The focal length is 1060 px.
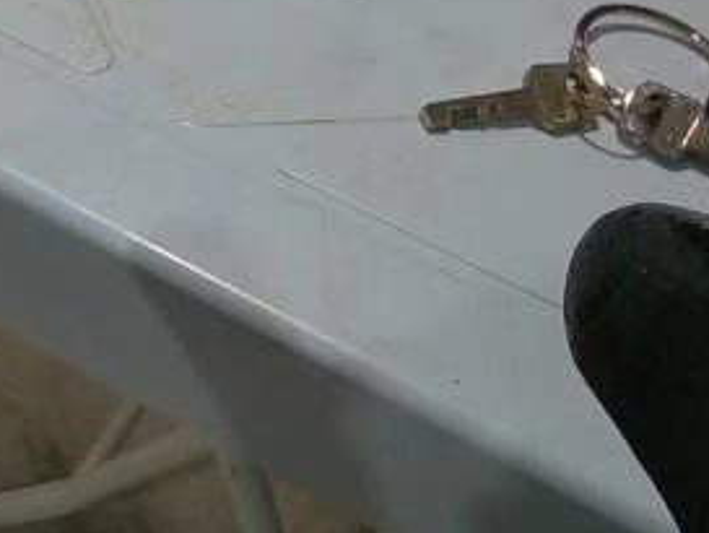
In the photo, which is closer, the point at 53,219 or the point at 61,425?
the point at 53,219

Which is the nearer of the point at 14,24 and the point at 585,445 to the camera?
the point at 585,445

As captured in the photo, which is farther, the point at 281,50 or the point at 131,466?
the point at 131,466

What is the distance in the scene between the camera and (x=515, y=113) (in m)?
0.232

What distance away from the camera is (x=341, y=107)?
0.221 metres

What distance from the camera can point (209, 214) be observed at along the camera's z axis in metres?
0.194

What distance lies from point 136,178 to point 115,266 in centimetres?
1.8

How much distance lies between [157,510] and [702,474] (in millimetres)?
898

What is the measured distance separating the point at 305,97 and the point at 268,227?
0.038m

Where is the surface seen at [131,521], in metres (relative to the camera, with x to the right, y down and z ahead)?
(-0.196, 0.222, 0.932)

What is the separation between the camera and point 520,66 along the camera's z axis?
0.799 ft

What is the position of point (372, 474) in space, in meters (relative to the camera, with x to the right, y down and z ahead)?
(0.003, 0.037, 0.196)

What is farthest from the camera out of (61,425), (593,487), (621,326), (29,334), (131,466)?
(61,425)

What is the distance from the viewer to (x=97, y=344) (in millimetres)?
204

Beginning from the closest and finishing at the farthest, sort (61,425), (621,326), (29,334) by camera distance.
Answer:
(621,326), (29,334), (61,425)

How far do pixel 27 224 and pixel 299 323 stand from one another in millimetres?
54

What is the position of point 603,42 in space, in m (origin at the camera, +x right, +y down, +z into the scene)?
(0.058, -0.053, 0.257)

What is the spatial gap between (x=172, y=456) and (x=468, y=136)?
0.524 metres

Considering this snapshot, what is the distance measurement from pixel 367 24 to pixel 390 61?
13 millimetres

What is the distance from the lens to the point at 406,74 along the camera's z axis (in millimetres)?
232

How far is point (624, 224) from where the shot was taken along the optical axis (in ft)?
0.340

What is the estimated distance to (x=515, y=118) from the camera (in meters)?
0.232

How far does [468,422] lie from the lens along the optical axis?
0.180m
